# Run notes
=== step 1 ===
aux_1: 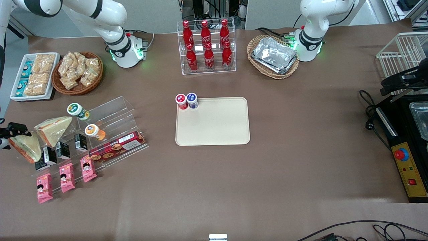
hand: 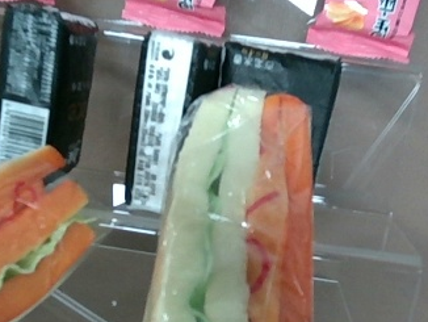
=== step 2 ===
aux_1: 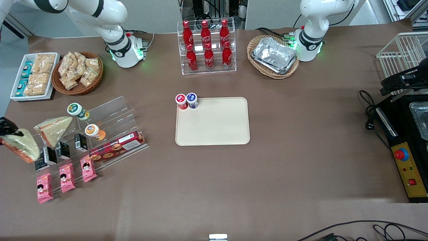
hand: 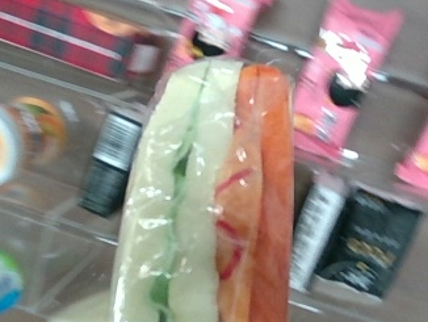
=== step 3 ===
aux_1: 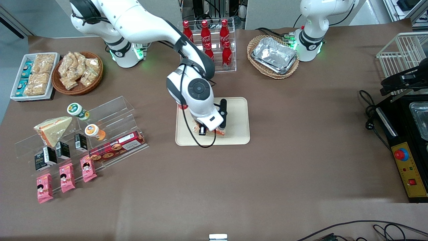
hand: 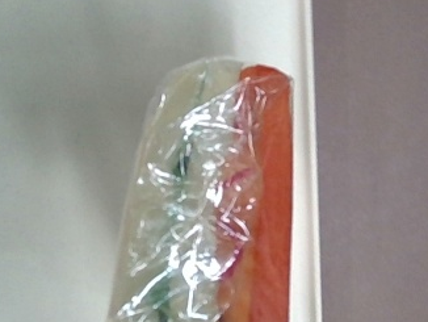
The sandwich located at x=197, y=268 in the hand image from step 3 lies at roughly 12.4 centimeters from the camera.
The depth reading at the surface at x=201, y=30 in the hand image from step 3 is 27.1 centimeters.
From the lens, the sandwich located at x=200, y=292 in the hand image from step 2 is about 12.6 centimeters away.
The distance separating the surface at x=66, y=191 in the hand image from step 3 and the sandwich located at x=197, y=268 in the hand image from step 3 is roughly 17.9 centimeters.
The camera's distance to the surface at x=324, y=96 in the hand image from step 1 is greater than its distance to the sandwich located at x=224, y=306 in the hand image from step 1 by 8.5 centimeters.
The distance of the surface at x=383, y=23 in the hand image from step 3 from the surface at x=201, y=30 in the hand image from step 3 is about 9.6 centimeters.
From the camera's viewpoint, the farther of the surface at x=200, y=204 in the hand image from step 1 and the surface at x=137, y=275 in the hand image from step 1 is the surface at x=137, y=275 in the hand image from step 1.
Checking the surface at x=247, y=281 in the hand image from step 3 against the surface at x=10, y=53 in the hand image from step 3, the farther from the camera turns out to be the surface at x=10, y=53 in the hand image from step 3.
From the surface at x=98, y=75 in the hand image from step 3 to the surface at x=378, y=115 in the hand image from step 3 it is 15.2 centimeters.
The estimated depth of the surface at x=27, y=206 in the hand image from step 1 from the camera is 18.5 centimeters.
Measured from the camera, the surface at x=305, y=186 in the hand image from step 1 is 16.9 centimeters away.
